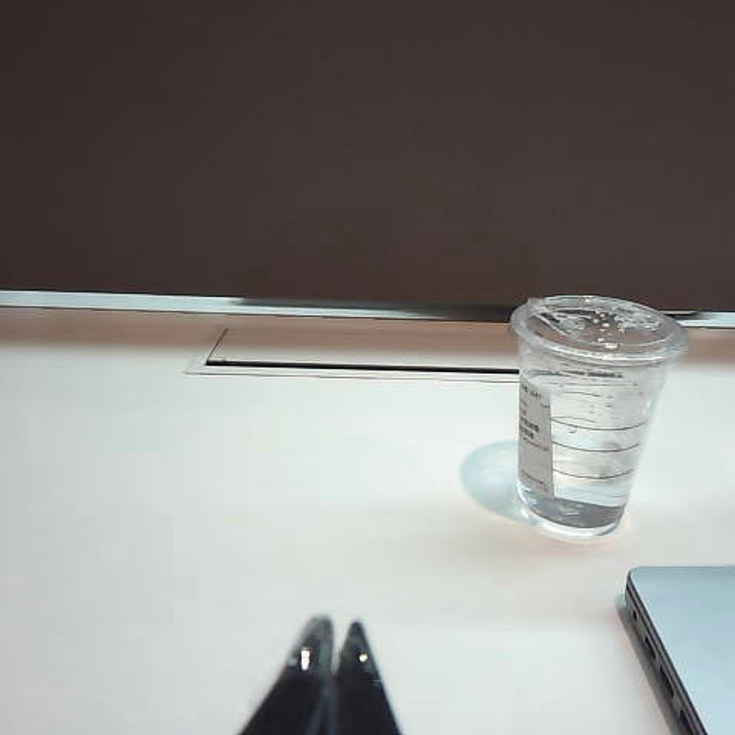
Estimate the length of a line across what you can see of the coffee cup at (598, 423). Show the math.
Actual size ~ 14.1 cm
Endpoints: (598, 297), (598, 535)
Size in the image = 535 - 297 = 238 px
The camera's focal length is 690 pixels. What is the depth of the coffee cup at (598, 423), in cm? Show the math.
Distance from the camera = focal length * actual size / size in the image = 690 * 14.1 / 238 = 40.9 cm
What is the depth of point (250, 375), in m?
0.610
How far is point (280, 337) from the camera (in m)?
0.695
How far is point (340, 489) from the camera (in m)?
0.454
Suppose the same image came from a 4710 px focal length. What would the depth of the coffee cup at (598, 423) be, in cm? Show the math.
Distance from the camera = focal length * actual size / size in the image = 4710 * 14.1 / 238 = 279.0 cm
